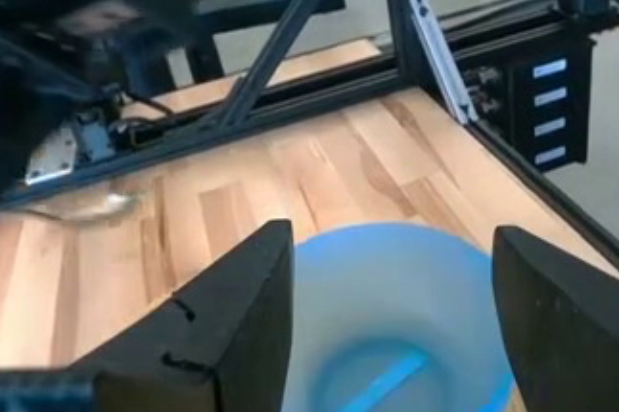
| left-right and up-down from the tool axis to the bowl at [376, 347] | right: 1.1 centimeters / down: 21.4 centimeters |
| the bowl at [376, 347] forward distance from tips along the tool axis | 24.4 centimeters |
